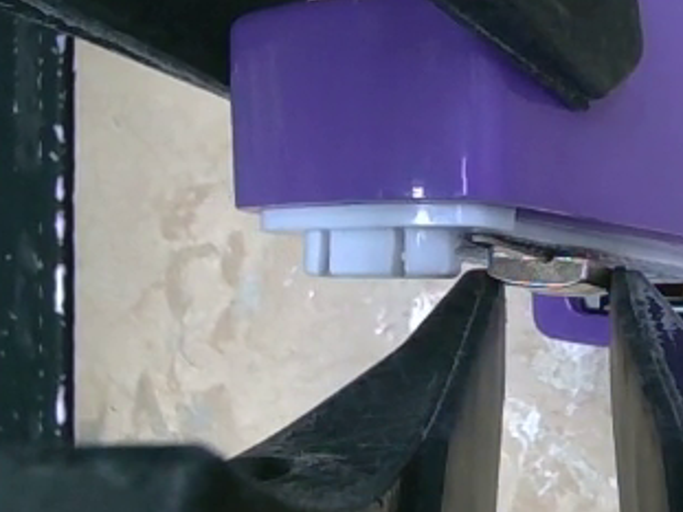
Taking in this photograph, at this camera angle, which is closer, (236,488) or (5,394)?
(236,488)

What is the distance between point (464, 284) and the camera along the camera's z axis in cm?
13.3

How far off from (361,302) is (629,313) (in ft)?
0.725

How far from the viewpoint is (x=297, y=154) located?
11.6 cm

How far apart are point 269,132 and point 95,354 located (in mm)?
280

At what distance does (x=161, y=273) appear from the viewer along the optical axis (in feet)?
1.213

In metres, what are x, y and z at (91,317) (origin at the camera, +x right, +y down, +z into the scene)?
(-0.089, 0.022, 0.384)

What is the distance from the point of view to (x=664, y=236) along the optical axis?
13.5 centimetres

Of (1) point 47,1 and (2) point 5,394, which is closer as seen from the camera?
(1) point 47,1

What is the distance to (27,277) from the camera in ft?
1.283

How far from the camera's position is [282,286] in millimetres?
348

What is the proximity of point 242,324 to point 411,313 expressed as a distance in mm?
64

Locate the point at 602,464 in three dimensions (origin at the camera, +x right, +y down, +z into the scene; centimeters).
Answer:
(8.4, 6.7, 30.2)

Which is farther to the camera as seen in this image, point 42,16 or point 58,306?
point 58,306

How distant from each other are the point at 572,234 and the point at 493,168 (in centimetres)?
2.3

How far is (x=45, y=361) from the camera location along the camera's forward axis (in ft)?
1.281

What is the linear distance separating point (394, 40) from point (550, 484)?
234 millimetres

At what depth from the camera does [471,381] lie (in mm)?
99

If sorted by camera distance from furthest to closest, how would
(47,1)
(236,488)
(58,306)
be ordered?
(58,306)
(47,1)
(236,488)

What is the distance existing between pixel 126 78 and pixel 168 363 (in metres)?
0.105

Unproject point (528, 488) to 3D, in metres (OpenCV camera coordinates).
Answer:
(0.061, 0.076, 0.314)

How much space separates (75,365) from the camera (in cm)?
38.8

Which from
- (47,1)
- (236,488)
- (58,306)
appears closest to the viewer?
(236,488)
